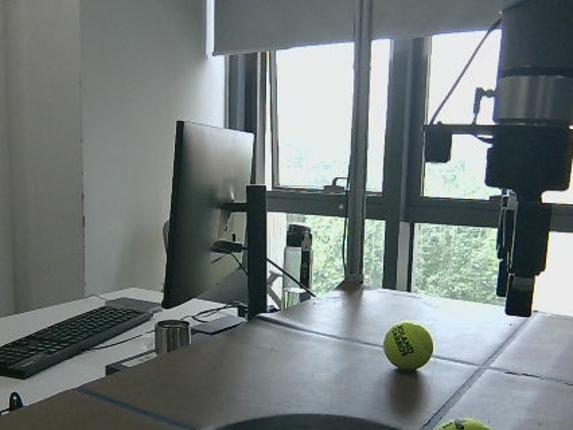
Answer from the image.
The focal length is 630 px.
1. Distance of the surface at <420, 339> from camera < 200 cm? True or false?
true
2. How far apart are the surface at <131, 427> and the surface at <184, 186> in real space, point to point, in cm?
about 47.7 cm
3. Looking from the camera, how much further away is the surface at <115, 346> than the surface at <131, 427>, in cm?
about 61.1 cm
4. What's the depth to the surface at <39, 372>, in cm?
about 110.5 cm
